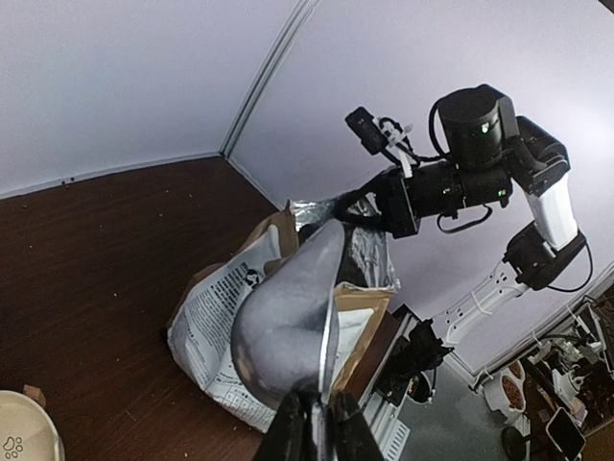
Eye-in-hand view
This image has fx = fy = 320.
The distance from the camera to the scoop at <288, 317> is 10.4 cm.
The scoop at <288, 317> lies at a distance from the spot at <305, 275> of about 1.9 cm.
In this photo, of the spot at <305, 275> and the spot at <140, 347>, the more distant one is the spot at <140, 347>.
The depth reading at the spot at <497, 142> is 25.4 cm.
